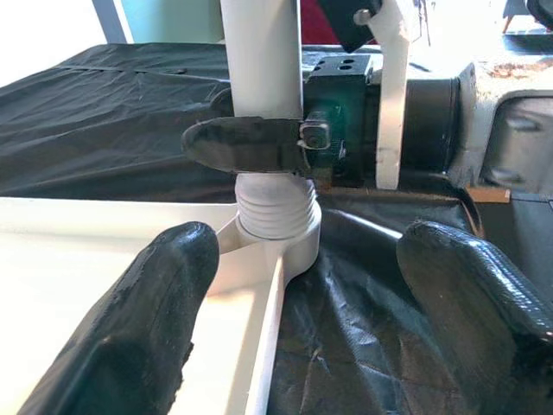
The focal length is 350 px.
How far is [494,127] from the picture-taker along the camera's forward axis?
13.5 cm

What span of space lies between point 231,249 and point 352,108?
11.5 cm

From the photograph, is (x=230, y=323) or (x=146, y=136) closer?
(x=230, y=323)

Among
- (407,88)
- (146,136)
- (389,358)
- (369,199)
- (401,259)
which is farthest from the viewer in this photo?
(146,136)

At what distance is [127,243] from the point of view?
9.79 inches

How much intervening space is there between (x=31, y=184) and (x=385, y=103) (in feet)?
1.088

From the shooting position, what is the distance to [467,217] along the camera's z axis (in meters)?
0.276

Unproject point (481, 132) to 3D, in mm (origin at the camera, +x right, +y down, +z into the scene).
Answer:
(78, -29, 135)

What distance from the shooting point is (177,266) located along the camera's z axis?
0.077m

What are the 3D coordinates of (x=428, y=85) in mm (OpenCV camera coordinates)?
(60, -50, 143)

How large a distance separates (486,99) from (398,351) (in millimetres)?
129

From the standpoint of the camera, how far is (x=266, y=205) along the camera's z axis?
20.2cm

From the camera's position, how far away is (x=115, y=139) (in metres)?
0.384

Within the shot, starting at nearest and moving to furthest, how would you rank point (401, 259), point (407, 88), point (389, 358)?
point (401, 259) → point (407, 88) → point (389, 358)

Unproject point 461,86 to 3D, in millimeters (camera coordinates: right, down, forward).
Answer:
(72, -48, 139)

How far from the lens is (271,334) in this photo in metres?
0.177

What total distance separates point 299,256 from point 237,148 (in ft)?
0.291

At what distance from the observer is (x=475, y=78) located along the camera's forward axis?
0.132m

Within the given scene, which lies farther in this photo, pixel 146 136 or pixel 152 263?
pixel 146 136

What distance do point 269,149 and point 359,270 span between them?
0.375 ft

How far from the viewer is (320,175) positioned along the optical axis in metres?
0.159

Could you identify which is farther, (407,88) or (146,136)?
(146,136)

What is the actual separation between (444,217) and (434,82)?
15.8 cm
